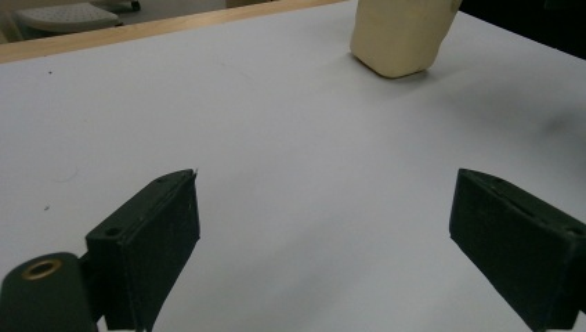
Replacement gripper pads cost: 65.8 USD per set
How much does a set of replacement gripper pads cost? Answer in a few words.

65.8 USD per set

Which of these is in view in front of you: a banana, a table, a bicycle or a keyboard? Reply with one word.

Table

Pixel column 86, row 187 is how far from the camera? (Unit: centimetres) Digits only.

20.4

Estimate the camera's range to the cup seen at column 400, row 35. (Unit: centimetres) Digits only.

29.2

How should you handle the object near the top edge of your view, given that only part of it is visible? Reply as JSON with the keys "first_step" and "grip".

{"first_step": "move the camera to see the whole object", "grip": "close gently on its sides"}

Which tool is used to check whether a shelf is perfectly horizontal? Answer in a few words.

A spirit level

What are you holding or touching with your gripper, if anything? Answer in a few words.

Nothing, the gripper is empty

